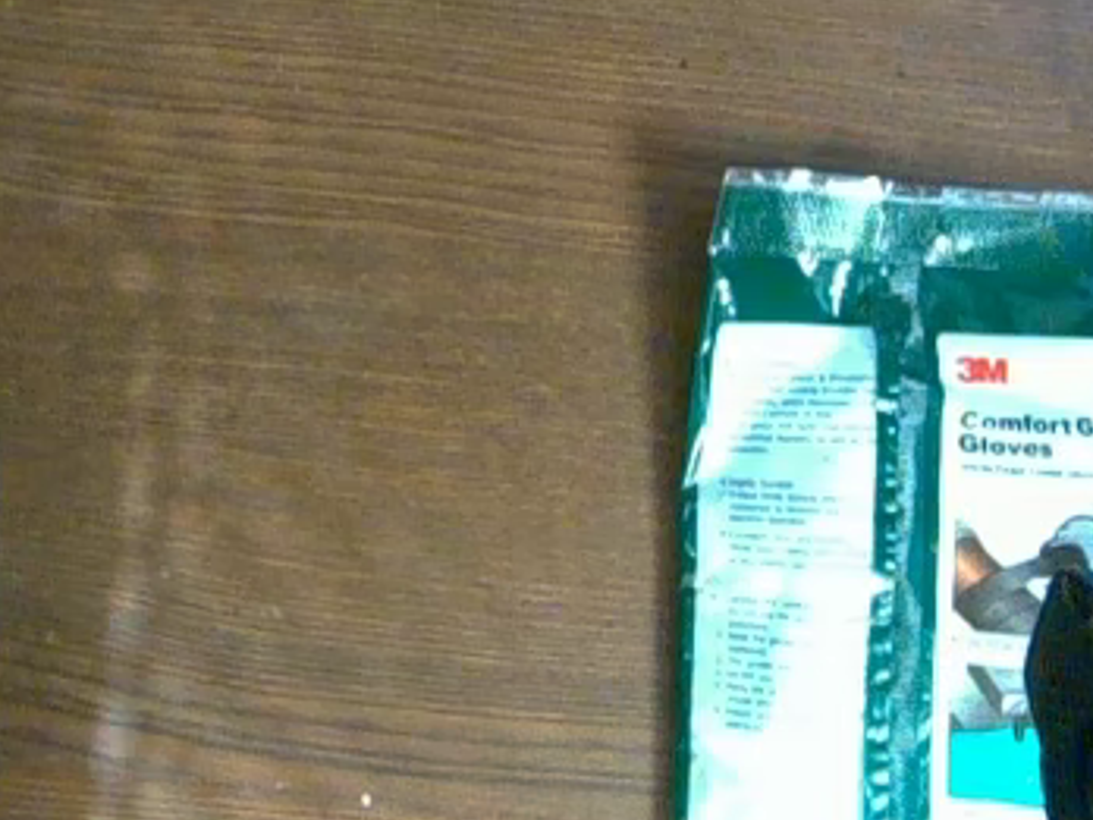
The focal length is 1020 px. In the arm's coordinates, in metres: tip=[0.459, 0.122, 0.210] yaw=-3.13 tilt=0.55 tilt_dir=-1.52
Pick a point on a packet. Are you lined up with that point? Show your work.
Packet: pixel (924, 309)
Going straight down, the gripper lands at: (474, 465)
Gap right in the picture ≈ 0.134 m
Gap up in the picture ≈ 0.048 m
Picture right, in the arm's axes = (cos(yaw), sin(yaw)) = (cos(-3.13), sin(-3.13)) = (-1.000, -0.012)
Picture up, in the arm's axes = (-sin(yaw), cos(yaw)) = (0.012, -1.000)
Move = gap right × picture right + gap up × picture up = 0.134 × (-1.000, -0.012) + 0.048 × (0.012, -1.000) = (-0.133, -0.050) m
New position = tip + move = (0.459, 0.122) + (-0.133, -0.050) = (0.326, 0.072) m
Length of the move = √((-0.133)² + (-0.050)²) = 0.142 m
Lined up (within 0.02 m)? 0.142 ≥ 0.02, so no
